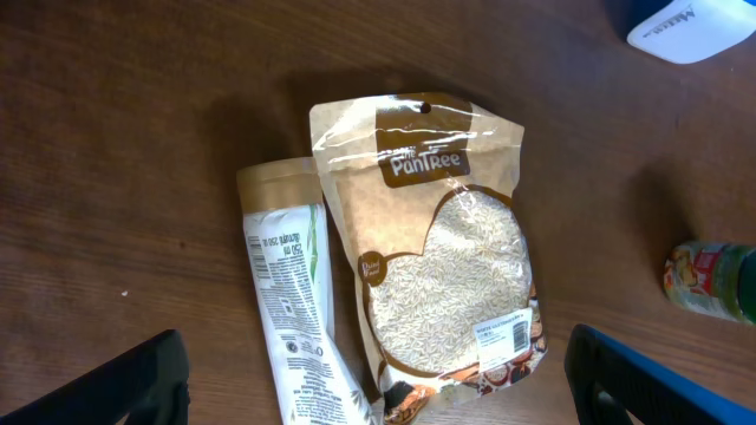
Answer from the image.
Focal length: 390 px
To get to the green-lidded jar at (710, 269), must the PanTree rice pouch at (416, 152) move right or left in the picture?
right
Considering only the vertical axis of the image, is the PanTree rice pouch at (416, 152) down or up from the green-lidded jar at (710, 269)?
up
